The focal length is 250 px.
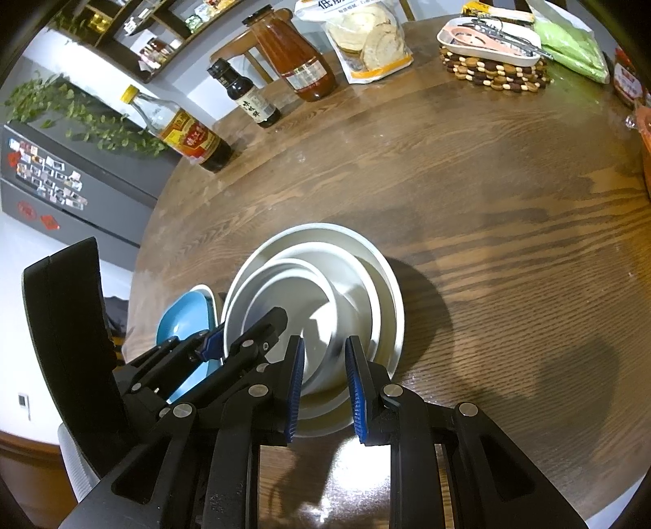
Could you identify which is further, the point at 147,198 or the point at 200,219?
the point at 147,198

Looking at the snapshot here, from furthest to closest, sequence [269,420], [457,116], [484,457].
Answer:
[457,116], [269,420], [484,457]

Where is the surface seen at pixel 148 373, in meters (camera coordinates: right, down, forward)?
(-0.105, 0.057, 0.116)

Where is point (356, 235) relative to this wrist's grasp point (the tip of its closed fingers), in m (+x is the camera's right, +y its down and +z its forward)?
(0.019, -0.062, 0.021)

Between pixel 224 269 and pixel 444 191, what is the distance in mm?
262

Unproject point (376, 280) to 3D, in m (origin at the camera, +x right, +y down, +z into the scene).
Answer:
(0.031, 0.001, 0.142)

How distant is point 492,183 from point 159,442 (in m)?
0.263

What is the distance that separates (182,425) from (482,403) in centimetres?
17.3

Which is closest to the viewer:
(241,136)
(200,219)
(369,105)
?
(369,105)

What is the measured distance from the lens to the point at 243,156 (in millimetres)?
378

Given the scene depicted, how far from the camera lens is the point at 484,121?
0.185 meters

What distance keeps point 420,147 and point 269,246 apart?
178 millimetres

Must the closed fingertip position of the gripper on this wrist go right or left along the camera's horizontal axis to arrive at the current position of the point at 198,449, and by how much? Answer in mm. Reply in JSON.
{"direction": "left", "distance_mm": 40}

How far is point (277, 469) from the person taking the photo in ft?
0.607

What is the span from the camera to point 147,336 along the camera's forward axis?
1.233 ft

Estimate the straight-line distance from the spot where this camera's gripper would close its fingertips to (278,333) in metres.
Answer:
0.041

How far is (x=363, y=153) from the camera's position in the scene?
24.8 centimetres

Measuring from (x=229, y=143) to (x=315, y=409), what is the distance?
1.642 feet

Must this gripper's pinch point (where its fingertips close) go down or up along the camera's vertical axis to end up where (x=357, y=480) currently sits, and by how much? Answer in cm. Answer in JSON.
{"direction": "down", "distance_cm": 12.5}

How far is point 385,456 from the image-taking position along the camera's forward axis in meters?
0.150

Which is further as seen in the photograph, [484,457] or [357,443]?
[357,443]

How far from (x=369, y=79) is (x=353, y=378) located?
38.2 cm

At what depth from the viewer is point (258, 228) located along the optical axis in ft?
0.953

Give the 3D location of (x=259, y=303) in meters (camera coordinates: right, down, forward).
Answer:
(-0.042, 0.016, 0.161)

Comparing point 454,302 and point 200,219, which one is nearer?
point 454,302

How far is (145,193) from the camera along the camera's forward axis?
102.6 cm

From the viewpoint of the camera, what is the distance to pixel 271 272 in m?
0.154
